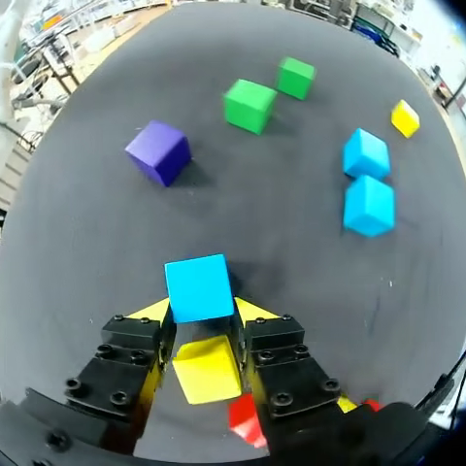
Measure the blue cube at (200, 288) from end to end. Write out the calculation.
Real span: about 2.9 cm
Edge pixels: (168, 294), (229, 284)
Span in the image = sqrt((229 - 168)^2 + (294 - 284)^2) = 62 px
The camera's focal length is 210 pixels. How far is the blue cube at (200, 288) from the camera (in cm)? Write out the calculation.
Depth = focal length * real span / span in the image = 210 * 2.9 / 62 = 9.8 cm
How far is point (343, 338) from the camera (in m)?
0.11
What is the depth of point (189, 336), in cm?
11.7
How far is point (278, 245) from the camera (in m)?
0.13
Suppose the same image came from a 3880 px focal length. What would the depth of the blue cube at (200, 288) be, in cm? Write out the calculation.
Depth = focal length * real span / span in the image = 3880 * 2.9 / 62 = 181.5 cm
